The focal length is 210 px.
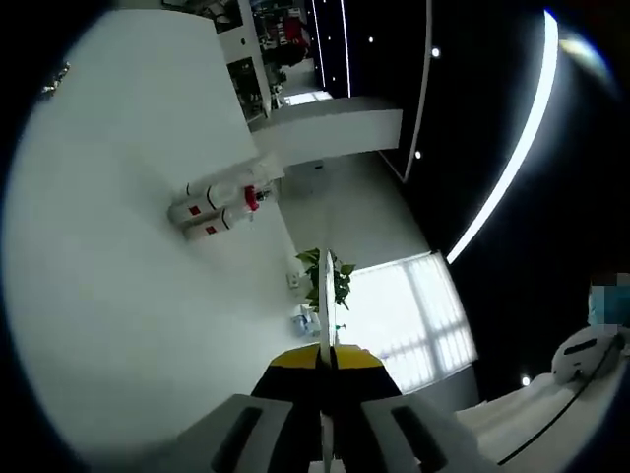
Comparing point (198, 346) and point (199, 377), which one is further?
point (198, 346)

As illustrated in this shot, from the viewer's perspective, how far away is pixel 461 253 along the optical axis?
212.8cm

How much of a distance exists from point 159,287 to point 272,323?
491 mm

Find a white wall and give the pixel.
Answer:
(107, 297)

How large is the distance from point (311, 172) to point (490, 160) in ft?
9.30

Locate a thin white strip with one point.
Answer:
[329,297]

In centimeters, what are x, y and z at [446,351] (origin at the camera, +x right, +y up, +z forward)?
(158.3, -131.5, 212.8)

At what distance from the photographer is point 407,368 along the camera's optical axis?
210.1 centimetres

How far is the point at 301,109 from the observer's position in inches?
93.36

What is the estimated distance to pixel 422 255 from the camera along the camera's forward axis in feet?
8.97

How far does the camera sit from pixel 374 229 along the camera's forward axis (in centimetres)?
295.6

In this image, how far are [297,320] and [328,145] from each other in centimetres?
243.7

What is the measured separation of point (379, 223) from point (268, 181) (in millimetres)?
2851

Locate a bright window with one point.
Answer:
(412, 315)

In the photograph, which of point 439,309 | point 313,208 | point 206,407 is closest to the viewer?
point 206,407

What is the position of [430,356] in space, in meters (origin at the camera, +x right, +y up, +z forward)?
(1.343, -1.343, 2.133)

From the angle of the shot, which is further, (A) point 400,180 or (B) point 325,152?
(A) point 400,180

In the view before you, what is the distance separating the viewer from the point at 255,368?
41.6 cm

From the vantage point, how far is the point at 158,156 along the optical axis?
8.70 inches

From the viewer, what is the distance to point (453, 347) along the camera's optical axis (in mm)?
2136
